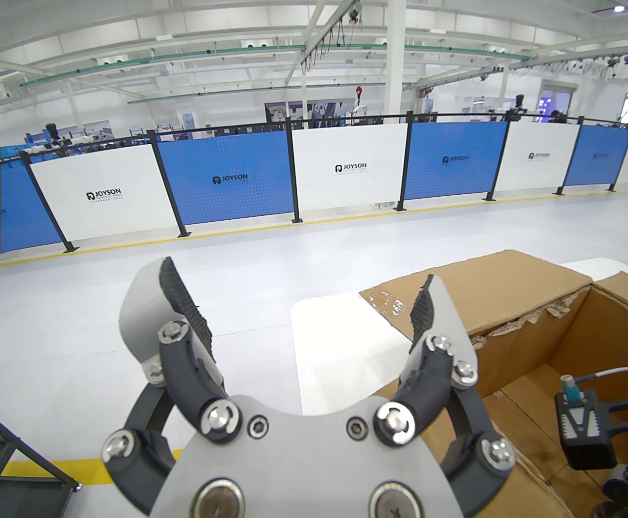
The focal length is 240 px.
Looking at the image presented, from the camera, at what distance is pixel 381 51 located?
7070 millimetres

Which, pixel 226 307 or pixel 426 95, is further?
pixel 426 95

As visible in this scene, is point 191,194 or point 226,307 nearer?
point 226,307

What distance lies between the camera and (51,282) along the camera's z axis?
2.054 metres

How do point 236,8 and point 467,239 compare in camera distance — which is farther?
point 236,8

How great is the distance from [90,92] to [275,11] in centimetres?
659.7

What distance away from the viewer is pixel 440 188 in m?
3.066

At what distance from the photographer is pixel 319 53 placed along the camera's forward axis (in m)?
7.134

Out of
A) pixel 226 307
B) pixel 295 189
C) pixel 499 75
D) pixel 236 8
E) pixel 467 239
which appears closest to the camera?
pixel 226 307

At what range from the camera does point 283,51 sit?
22.991ft

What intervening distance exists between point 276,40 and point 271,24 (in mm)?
439

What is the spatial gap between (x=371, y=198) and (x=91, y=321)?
3.006m

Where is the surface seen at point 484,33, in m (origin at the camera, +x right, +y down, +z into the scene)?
(5.863, -7.538, 6.793)

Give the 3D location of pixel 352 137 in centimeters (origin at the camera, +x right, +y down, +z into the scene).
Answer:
(53.4, -144.3, 262.9)

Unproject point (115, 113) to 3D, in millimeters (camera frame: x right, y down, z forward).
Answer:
(-6550, -5211, 7577)

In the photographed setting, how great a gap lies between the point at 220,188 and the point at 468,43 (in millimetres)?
10063

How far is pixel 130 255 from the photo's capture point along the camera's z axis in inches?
94.69

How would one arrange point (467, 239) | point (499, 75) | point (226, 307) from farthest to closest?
point (499, 75) → point (467, 239) → point (226, 307)

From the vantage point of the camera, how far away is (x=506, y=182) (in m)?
3.182

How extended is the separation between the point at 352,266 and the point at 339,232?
0.712 meters

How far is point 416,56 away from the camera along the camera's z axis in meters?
7.549

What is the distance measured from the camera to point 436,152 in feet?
9.349

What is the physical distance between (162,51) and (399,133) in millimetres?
8104
